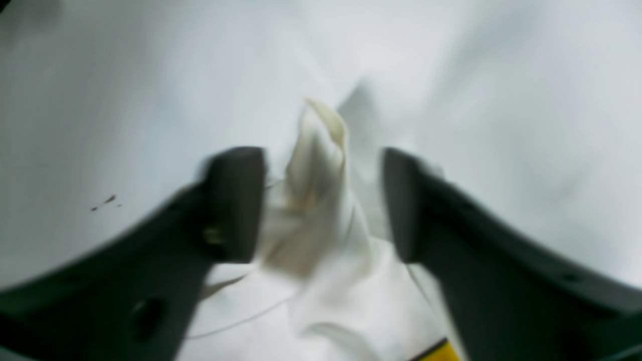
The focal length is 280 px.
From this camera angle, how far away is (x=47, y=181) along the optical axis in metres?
0.232

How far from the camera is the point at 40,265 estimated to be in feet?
0.774

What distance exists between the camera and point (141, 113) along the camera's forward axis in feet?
0.764

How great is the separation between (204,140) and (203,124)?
1.4 cm

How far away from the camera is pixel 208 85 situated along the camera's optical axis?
0.765 feet

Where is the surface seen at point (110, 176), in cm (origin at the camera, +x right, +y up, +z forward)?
(-18.0, 0.4, 23.3)

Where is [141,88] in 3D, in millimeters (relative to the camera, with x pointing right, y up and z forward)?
(-153, 79, 232)

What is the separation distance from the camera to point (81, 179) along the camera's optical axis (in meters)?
0.232

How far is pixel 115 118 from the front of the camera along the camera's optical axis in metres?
0.232

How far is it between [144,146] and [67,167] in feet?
0.224

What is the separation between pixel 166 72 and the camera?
9.18 inches

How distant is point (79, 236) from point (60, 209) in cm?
2.9

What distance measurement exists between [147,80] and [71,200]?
4.80 inches

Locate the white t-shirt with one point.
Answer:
(321, 166)

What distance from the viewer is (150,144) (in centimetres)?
23.3
